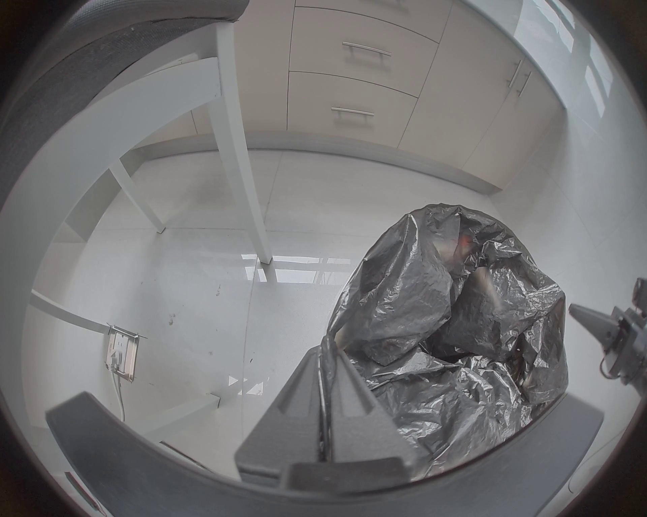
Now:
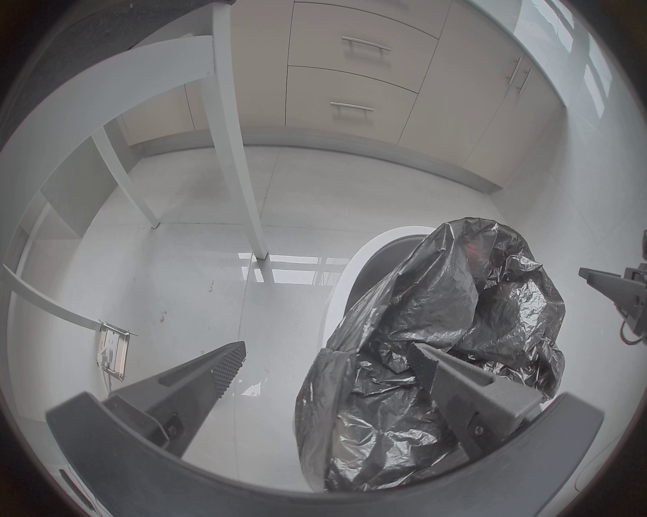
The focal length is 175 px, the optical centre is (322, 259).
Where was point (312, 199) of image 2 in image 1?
[314, 203]
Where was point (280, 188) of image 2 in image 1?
[283, 192]
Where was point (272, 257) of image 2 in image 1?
[275, 258]
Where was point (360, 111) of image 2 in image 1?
[361, 116]
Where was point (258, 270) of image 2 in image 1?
[261, 271]
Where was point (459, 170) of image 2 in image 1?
[459, 173]
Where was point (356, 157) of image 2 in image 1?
[357, 160]
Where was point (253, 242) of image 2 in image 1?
[258, 246]
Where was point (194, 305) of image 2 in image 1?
[202, 307]
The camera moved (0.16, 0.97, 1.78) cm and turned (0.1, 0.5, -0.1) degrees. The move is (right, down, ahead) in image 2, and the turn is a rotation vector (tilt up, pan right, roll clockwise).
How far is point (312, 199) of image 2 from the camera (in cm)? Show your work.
Same point in image 1: (314, 203)
Lens distortion: small
Without the rotation = (314, 203) rotated by (-0.1, -0.5, 0.1) degrees = (313, 203)
Disparity in y = 203 − 199 = 4 px, too small to triangulate
Depth by eye ≈ 52.4 cm
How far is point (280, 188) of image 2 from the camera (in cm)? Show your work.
Same point in image 1: (283, 192)
Lens distortion: small
Without the rotation = (283, 192) rotated by (-0.1, -0.5, 0.1) degrees = (282, 192)
Disparity in y = 192 − 188 = 4 px, too small to triangulate
Depth by eye ≈ 53.3 cm
